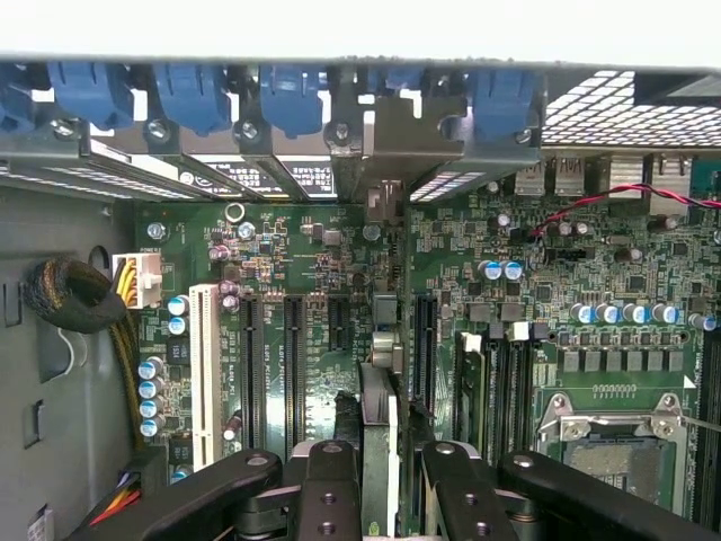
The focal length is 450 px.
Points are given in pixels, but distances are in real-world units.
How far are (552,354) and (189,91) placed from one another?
197 mm

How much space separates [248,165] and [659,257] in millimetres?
201

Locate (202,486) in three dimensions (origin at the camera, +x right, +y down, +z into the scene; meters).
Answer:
(-0.032, 0.043, 0.090)

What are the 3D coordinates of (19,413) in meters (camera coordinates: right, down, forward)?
(-0.113, 0.045, 0.145)

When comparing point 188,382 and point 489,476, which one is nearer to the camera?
point 489,476

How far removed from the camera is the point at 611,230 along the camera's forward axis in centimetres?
21.2

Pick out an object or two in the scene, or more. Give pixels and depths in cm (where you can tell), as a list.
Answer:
- green motherboard (314,259): 20.9 cm
- silver processor socket (613,434): 21.7 cm
- gpu (377,372)

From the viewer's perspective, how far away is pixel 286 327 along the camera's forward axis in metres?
0.209

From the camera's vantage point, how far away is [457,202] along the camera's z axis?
209 millimetres

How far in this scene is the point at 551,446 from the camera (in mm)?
217

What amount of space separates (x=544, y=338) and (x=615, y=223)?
68 millimetres

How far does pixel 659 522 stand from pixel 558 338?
14.6 cm

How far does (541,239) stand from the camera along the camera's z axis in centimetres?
19.5

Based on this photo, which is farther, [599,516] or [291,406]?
[291,406]

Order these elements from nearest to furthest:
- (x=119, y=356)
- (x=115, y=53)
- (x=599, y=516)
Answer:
(x=115, y=53) → (x=599, y=516) → (x=119, y=356)

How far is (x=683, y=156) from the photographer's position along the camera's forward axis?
0.588ft

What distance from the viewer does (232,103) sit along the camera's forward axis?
3.67 inches

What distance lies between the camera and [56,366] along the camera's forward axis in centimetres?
16.3
